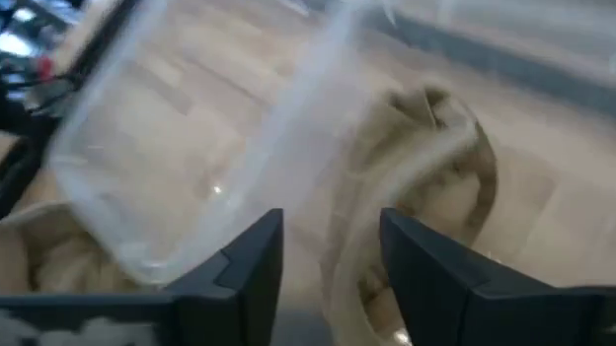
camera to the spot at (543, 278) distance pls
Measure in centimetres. 25.2 cm
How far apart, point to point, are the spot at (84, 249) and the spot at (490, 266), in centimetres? 45.8 cm
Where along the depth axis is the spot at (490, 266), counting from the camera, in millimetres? 67 mm
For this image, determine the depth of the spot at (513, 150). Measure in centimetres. 28.5 cm
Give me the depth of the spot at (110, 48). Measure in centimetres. 54.1 cm
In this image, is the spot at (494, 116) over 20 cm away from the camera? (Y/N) Y
